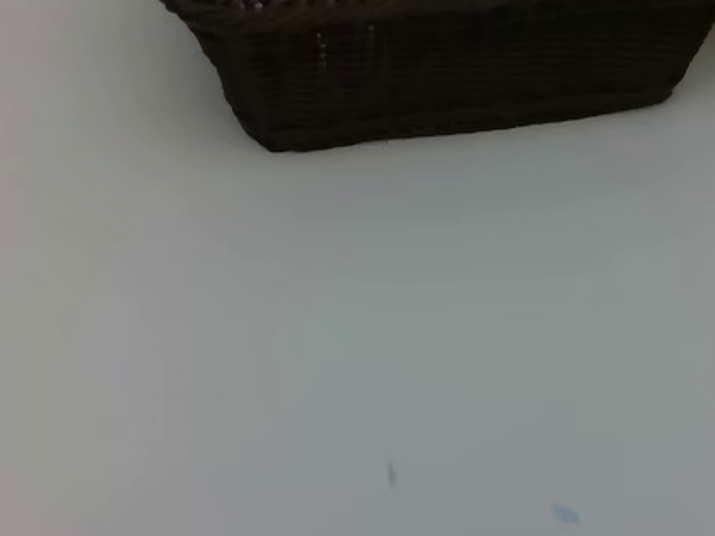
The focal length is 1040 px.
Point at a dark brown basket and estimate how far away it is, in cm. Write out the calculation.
Pixel: (516, 45)
Edges: (195, 35), (705, 35)
Apparent size = 705 - 195 = 510 px
Physical size ≈ 19.9 cm
Depth = focal length · physical size / apparent size = 1040 · 19.9 / 510 = 40.6 cm
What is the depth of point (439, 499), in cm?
33.0
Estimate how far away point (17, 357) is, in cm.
35.6
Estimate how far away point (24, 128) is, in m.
0.433
